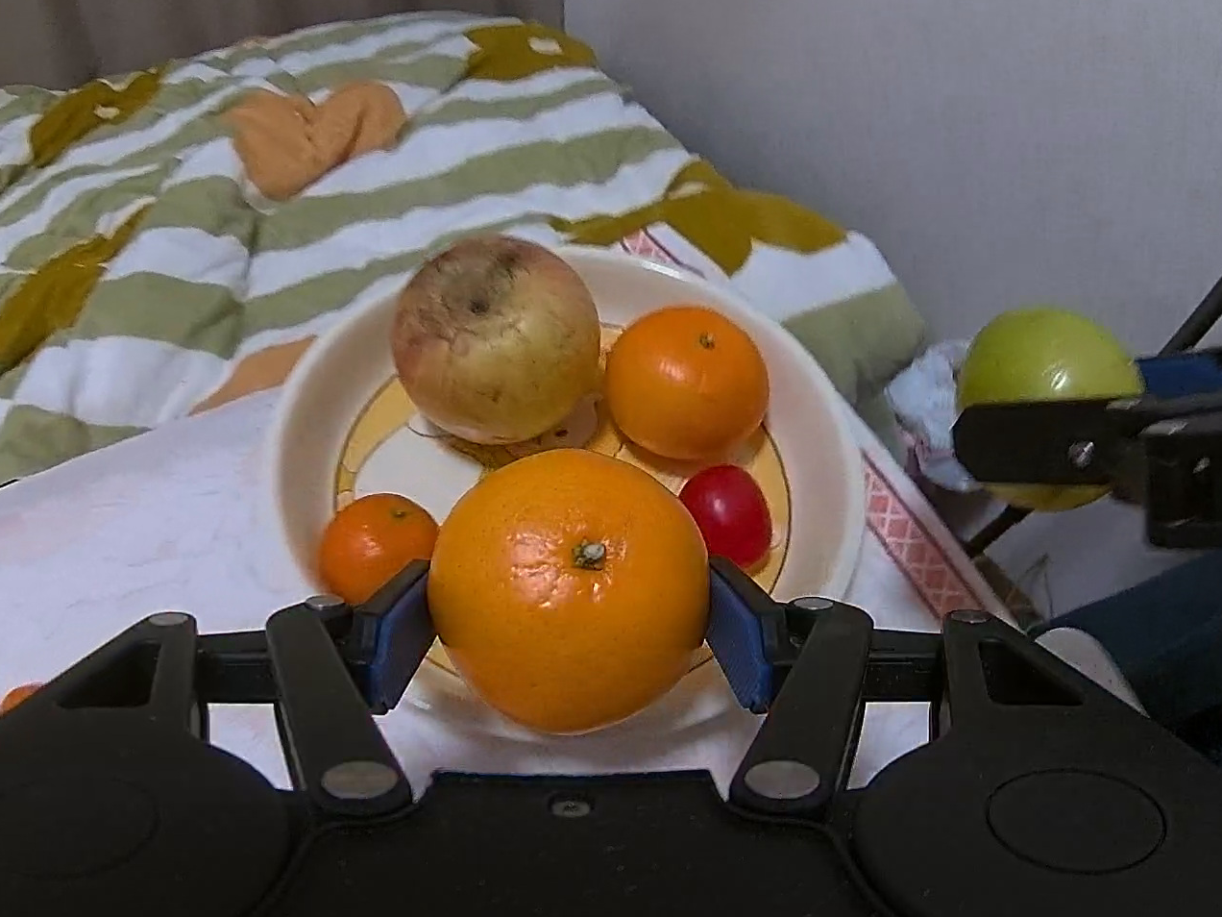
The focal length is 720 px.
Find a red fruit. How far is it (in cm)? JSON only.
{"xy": [730, 511], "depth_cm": 22.1}
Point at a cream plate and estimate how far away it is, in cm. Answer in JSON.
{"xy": [346, 437], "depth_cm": 25.3}
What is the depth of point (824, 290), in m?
0.484
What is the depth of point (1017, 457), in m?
0.133
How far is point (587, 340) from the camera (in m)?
0.233
